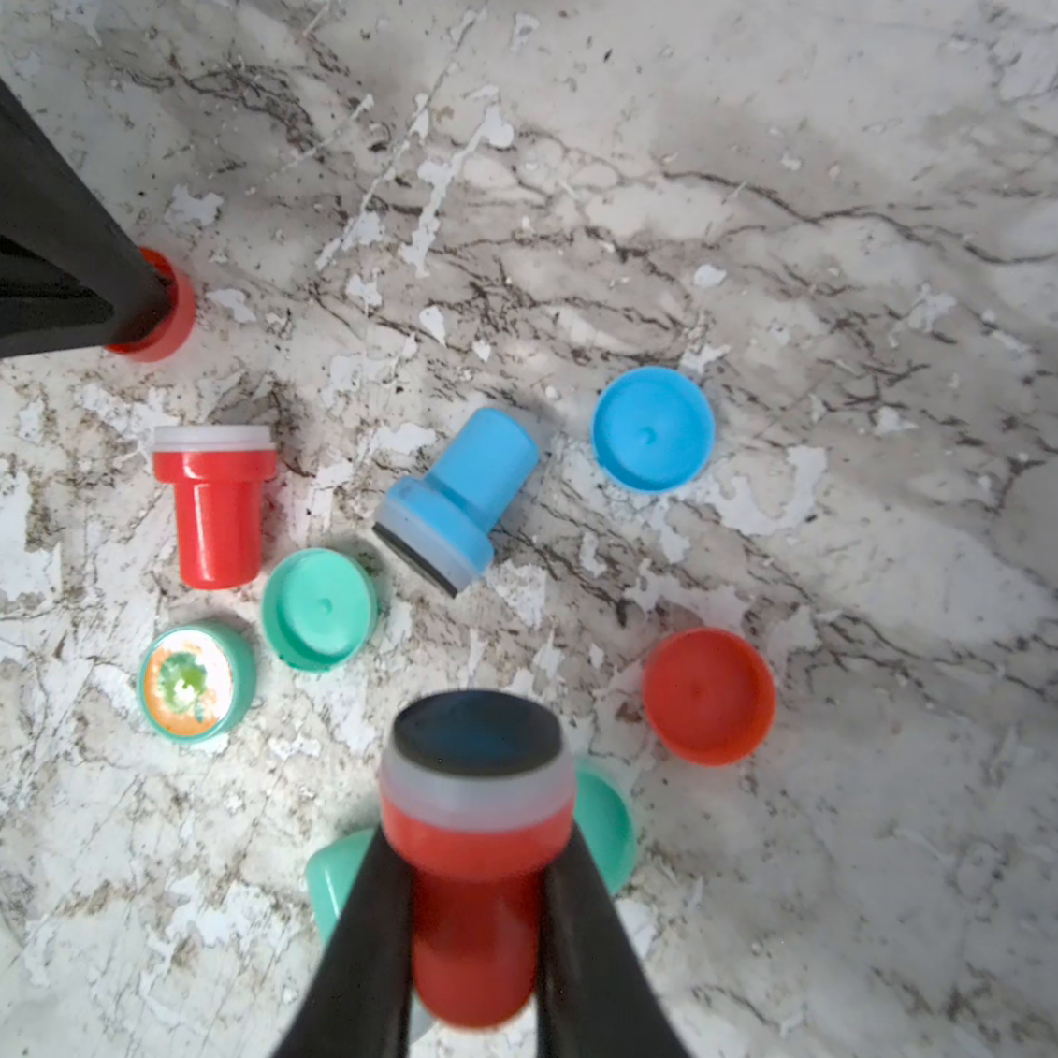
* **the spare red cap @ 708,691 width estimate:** 2.8cm
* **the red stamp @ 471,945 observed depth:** 7.6cm
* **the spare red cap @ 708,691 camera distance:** 13.7cm
